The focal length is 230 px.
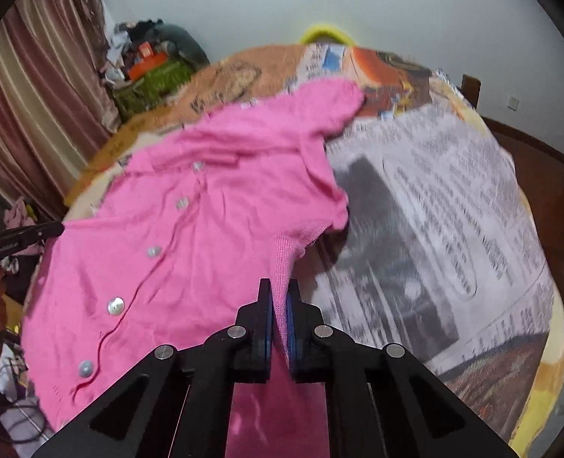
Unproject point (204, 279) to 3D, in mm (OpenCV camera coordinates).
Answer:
(-56, 37, 161)

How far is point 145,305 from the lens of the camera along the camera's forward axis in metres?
0.149

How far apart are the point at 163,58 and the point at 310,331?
179.5 cm

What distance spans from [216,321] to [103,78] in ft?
6.907

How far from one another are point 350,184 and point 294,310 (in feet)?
0.420

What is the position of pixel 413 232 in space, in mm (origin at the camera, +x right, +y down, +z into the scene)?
(93, 3, 144)

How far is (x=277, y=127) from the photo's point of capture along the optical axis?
0.780 ft

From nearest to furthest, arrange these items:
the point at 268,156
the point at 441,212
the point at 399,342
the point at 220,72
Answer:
the point at 399,342
the point at 441,212
the point at 268,156
the point at 220,72

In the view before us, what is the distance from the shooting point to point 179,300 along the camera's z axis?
0.151 metres

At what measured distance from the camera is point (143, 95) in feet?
3.911

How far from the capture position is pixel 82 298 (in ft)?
0.510

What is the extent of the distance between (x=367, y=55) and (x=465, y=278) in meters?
0.595

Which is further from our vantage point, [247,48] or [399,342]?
[247,48]

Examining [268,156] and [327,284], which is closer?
[327,284]

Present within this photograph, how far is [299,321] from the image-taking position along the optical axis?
0.083 m

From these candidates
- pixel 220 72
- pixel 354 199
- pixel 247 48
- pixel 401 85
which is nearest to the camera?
pixel 354 199

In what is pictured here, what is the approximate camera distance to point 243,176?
0.220 m

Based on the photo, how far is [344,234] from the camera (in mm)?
168

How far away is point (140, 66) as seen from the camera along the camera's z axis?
1000 millimetres

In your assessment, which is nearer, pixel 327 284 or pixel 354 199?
pixel 327 284

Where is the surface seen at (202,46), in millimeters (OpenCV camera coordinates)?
(-563, -1332, 1214)

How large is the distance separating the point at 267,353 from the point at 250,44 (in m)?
1.676
